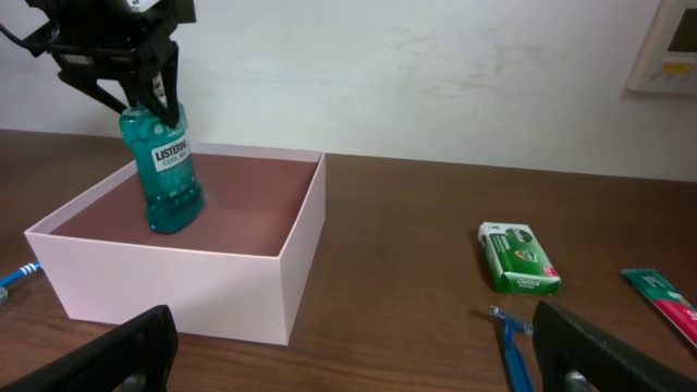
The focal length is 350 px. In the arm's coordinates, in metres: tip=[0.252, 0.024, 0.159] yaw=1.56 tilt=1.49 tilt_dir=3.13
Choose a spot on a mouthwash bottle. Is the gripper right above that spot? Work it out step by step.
Mouthwash bottle: pixel (156, 141)
Going straight down, the gripper lands: below the image
Offset right in the image: about -0.184 m
Offset up in the image: about 0.258 m
Image right, in the arm's axes = (cos(yaw), sin(yaw)) = (cos(1.56), sin(1.56)) = (0.011, 1.000)
Image up, in the arm's axes = (-sin(yaw), cos(yaw)) = (-1.000, 0.011)
Move = offset right * image right + offset up * image up = -0.184 * (0.011, 1.000) + 0.258 * (-1.000, 0.011) = (-0.260, -0.181) m
Goal = tip + move = (0.252, 0.024) + (-0.260, -0.181) = (-0.008, -0.157) m
Distance to move = sqrt((-0.260)^2 + (-0.181)^2) = 0.317 m
Lined up (within 0.02 m)? 0.317 >= 0.02, so no
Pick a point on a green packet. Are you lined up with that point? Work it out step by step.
Green packet: pixel (524, 271)
Going straight down, the gripper lands: below the image
Offset right in the image: about 0.174 m
Offset up in the image: about 0.193 m
Image right, in the arm's axes = (cos(yaw), sin(yaw)) = (cos(1.56), sin(1.56)) = (0.011, 1.000)
Image up, in the arm's axes = (-sin(yaw), cos(yaw)) = (-1.000, 0.011)
Move = offset right * image right + offset up * image up = 0.174 * (0.011, 1.000) + 0.193 * (-1.000, 0.011) = (-0.191, 0.176) m
Goal = tip + move = (0.252, 0.024) + (-0.191, 0.176) = (0.061, 0.200) m
Distance to move = sqrt((-0.191)^2 + 0.176^2) = 0.260 m
Lined up (within 0.02 m)? 0.260 >= 0.02, so no
